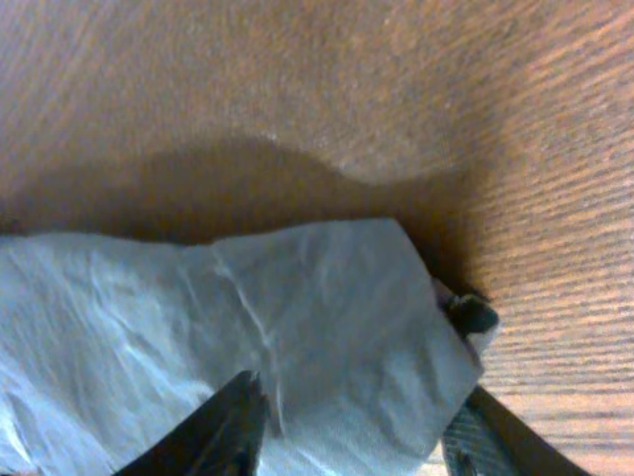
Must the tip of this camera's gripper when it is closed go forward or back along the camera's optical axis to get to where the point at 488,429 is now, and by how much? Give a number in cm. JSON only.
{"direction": "back", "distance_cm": 2.9}

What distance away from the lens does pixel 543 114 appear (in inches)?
3.21

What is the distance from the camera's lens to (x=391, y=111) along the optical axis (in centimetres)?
10.0

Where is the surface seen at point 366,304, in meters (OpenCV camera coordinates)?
(0.011, 0.015, 0.097)

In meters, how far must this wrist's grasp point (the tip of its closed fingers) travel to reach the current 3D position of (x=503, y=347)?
0.043

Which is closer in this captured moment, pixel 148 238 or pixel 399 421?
pixel 399 421

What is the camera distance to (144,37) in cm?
13.6

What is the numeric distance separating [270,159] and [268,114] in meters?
0.013

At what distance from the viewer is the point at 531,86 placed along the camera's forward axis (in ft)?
0.265

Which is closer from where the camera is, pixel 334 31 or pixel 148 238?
pixel 334 31

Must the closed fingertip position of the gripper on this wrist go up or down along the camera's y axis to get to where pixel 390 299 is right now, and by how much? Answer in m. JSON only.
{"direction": "up", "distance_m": 0.021}

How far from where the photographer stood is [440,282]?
0.107 meters

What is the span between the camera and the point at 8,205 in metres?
0.246

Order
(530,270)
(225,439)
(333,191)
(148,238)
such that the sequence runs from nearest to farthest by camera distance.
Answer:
1. (225,439)
2. (530,270)
3. (333,191)
4. (148,238)

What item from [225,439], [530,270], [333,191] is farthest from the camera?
[333,191]

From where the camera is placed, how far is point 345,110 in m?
0.106

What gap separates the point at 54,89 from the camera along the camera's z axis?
175mm

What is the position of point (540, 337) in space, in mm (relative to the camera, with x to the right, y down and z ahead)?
(55, 24, 100)

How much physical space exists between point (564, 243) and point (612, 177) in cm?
1.7

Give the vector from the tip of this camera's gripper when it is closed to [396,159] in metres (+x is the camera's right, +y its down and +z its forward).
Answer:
(0.012, -0.054, 0.009)

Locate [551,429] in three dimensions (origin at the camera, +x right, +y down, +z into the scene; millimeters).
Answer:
(62, 51, 109)

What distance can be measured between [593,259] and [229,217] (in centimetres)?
10.8

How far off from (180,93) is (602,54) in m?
0.114

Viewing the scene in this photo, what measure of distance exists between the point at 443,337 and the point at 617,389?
0.155ft

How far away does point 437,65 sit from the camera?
0.090m

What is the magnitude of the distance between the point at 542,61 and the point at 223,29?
82 mm

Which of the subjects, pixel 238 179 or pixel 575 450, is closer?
pixel 575 450
